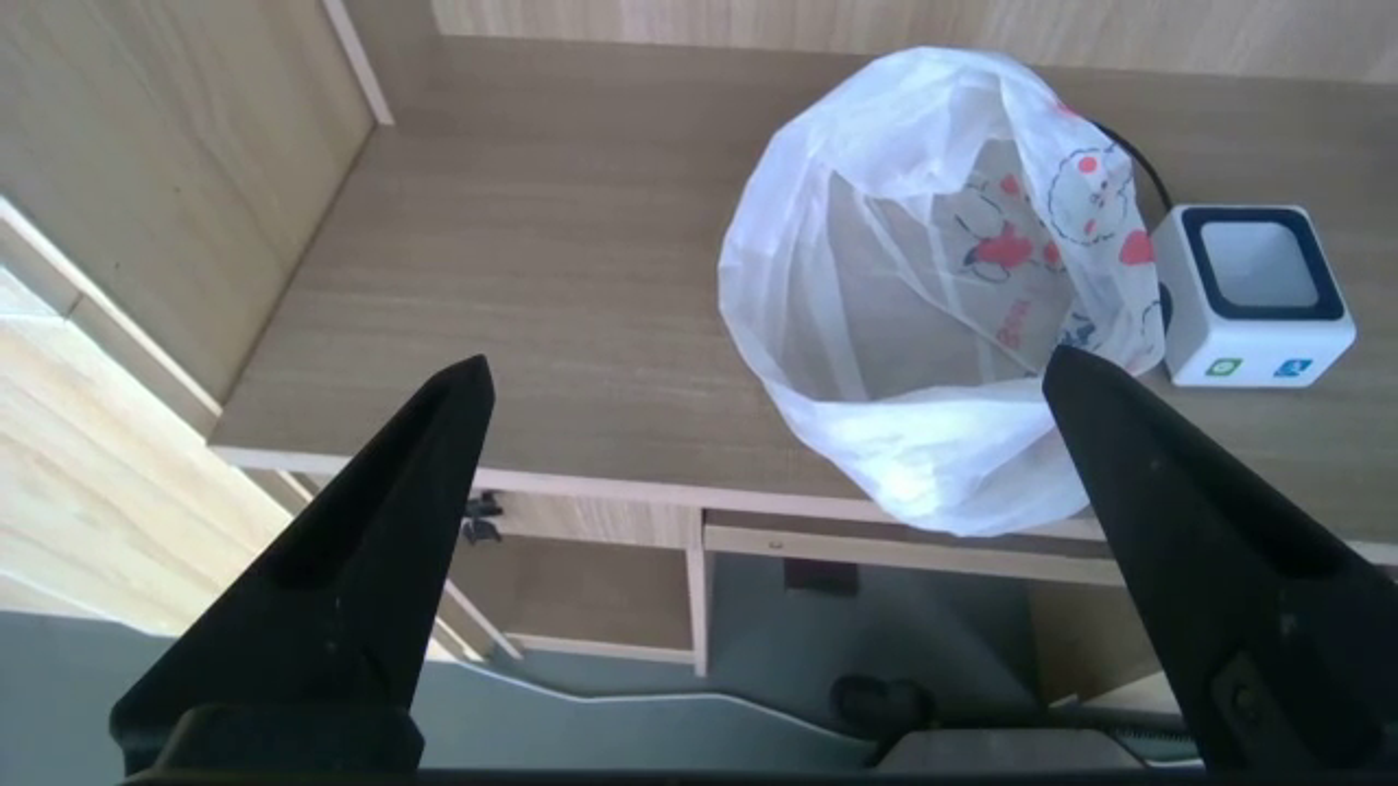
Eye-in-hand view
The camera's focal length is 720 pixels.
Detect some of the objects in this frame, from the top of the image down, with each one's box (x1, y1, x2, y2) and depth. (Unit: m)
- white plastic bag: [719, 48, 1164, 535], 0.535 m
- white square device: [1151, 205, 1356, 386], 0.451 m

